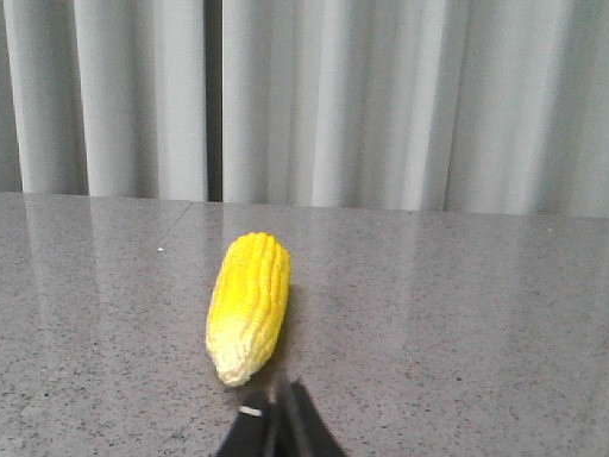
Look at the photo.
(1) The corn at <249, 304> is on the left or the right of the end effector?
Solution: left
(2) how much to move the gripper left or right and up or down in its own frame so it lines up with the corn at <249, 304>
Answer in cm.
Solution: left 1.5; down 6.5
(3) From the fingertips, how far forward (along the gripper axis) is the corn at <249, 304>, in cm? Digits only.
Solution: 21.2
